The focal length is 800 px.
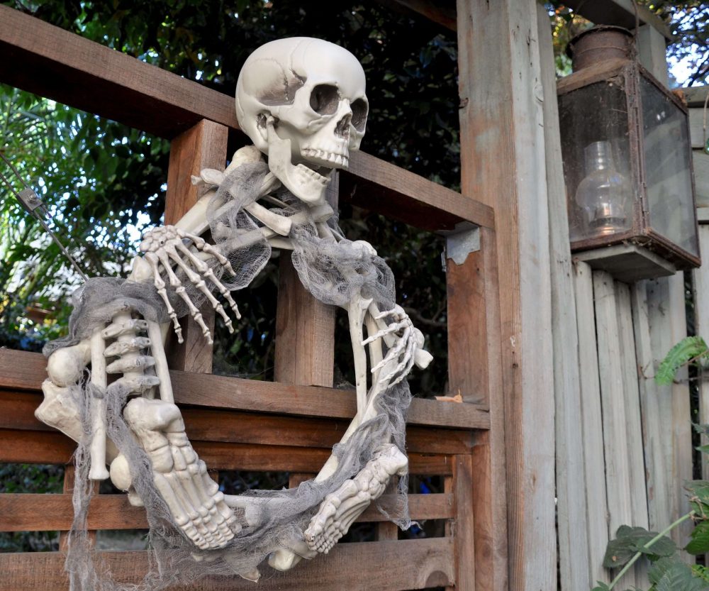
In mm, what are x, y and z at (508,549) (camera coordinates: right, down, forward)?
(403, 663, 2084)

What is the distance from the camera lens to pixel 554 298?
2.37 meters

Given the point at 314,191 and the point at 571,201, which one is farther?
the point at 571,201

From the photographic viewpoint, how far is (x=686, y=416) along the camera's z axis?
2.68 meters

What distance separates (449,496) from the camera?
2.05 metres

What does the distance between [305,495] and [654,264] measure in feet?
5.00

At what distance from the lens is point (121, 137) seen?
324 cm

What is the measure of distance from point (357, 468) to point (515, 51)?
1.40m

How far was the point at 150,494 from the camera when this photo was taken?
1271 mm

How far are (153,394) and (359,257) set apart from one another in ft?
1.84

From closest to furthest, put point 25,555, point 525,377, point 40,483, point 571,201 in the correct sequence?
point 25,555, point 525,377, point 571,201, point 40,483

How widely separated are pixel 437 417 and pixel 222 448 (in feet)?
1.97

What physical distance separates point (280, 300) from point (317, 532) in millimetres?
583

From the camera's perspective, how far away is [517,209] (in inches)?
88.7

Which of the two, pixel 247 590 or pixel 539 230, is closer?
pixel 247 590

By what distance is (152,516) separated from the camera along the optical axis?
1.31 metres

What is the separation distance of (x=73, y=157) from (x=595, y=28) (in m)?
3.09

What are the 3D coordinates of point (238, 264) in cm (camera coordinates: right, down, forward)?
(-23, -6, 159)

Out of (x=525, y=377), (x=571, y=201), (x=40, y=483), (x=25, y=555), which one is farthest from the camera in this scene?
(x=40, y=483)

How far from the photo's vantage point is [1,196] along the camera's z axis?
4641 mm

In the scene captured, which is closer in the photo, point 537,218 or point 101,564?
point 101,564

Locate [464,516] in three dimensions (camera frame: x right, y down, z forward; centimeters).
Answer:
(28, 57, 206)

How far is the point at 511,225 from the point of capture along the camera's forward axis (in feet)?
7.36
